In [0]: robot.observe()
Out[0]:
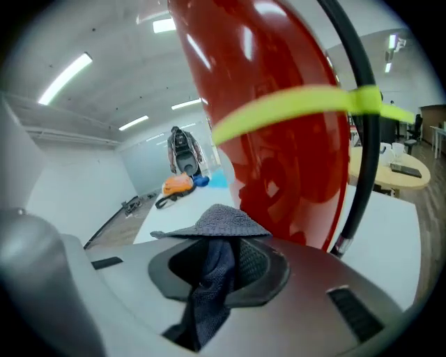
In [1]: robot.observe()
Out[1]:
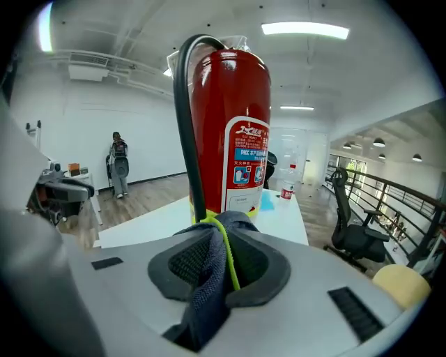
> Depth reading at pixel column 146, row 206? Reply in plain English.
About 179 centimetres.
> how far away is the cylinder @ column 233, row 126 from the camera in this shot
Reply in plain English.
Around 10 centimetres.
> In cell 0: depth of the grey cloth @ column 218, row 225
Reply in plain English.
Its depth is about 9 centimetres.
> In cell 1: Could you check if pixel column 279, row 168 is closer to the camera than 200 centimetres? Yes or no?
no
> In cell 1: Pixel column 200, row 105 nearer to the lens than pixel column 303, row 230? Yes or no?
yes
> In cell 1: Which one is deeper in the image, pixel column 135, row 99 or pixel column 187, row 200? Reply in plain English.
Pixel column 135, row 99 lies farther out.
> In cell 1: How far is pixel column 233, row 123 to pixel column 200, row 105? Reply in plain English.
My estimate is 4 centimetres.
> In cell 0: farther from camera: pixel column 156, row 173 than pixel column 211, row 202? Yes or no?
yes
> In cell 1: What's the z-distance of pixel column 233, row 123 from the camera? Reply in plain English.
Its depth is about 11 centimetres.
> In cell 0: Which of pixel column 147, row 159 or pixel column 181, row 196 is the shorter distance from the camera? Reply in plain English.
The closer one is pixel column 181, row 196.
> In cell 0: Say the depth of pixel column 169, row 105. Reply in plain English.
Its depth is about 396 centimetres.
